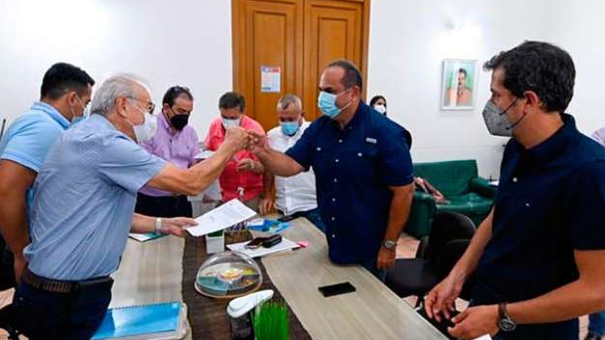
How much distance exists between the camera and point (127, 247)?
6.78 feet

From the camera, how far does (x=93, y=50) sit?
3879 mm

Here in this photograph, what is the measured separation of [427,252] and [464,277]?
4.19 feet

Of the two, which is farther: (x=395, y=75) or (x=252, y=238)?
(x=395, y=75)

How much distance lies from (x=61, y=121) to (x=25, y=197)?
410 mm

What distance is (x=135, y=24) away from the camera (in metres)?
3.97

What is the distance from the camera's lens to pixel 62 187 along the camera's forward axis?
4.52 ft

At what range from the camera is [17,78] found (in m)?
3.72

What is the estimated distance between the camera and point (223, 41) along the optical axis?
426 cm

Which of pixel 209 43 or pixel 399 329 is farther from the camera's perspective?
pixel 209 43

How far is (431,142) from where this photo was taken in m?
5.35

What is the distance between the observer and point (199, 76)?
423 cm

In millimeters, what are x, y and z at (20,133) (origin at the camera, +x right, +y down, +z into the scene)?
(-1227, -159, 1820)

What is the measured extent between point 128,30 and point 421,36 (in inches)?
130

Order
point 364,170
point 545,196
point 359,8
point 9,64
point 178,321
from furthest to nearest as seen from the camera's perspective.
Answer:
1. point 359,8
2. point 9,64
3. point 364,170
4. point 178,321
5. point 545,196

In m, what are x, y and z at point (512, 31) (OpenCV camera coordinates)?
(2.79, -1.84, 5.36)

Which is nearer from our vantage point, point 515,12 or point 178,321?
point 178,321

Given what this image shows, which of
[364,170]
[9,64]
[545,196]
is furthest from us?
[9,64]

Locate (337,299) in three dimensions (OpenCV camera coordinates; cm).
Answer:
(13, 49, 152)

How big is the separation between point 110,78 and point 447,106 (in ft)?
15.1

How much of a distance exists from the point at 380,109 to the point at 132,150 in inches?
136

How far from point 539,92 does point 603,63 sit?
4.74 m

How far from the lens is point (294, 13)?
14.9ft
